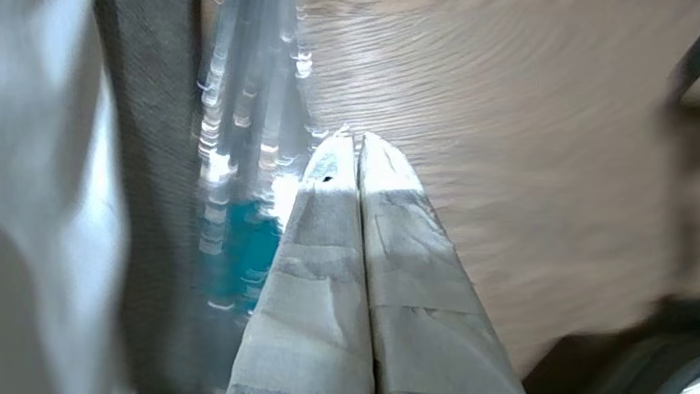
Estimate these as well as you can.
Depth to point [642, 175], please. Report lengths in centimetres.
61.8

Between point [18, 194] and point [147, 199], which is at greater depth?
point [147, 199]

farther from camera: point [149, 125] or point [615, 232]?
point [615, 232]

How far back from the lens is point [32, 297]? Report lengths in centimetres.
20.8

